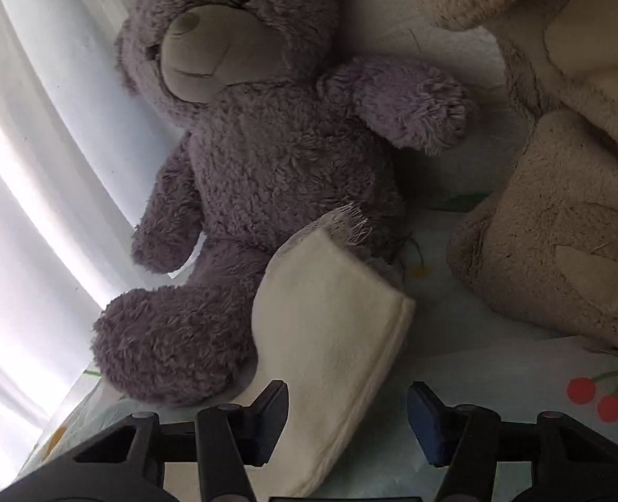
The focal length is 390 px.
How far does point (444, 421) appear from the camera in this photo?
0.281ft

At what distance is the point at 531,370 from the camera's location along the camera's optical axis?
0.165 m

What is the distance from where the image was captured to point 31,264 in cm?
36.9

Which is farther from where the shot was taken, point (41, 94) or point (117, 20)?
point (117, 20)

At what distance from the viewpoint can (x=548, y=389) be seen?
151mm

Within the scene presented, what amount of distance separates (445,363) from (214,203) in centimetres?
19.9

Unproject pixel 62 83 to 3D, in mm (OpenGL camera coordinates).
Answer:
(-307, 216, -382)

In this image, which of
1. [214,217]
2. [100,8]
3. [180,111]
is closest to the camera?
[180,111]

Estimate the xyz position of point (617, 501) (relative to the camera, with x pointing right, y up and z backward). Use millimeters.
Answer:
(51, -40, -39)

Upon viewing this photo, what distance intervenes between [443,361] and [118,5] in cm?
54.6

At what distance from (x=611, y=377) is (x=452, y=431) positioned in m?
0.120

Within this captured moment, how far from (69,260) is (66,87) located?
21.2cm

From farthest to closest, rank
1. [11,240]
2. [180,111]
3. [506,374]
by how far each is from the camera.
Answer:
[11,240], [180,111], [506,374]

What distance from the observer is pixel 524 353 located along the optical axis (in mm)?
175

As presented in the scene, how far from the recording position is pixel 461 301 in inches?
9.00

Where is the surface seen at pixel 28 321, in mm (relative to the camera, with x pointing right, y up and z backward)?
(-336, -70, -373)

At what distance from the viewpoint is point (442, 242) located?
11.23 inches

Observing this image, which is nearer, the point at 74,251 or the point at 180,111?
the point at 180,111

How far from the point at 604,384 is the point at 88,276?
491 mm

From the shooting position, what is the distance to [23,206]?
35.8 centimetres

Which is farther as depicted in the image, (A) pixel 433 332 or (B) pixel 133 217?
(B) pixel 133 217

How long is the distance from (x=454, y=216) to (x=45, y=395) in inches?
19.93

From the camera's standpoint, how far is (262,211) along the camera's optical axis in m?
0.283
